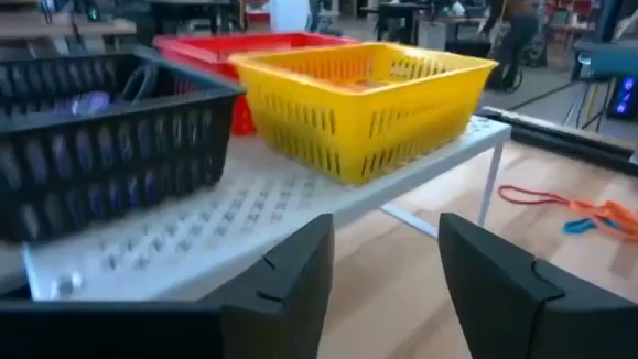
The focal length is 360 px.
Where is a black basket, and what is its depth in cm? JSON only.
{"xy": [94, 166], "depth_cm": 14.2}
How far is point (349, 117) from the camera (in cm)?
16.6
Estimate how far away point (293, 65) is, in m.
0.25
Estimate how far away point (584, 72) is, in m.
1.02
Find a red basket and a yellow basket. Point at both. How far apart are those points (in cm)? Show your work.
Red basket: pixel (187, 49), depth ~ 28.6 cm
Yellow basket: pixel (360, 105), depth ~ 16.3 cm
Gap in the image plane ~ 15.3 cm
Depth gap = 28.6 - 16.3 = 12.3 cm
Total distance = sqrt(gap in the image plane**2 + depth gap**2) = sqrt(15.3**2 + 12.3**2) = 19.6 cm
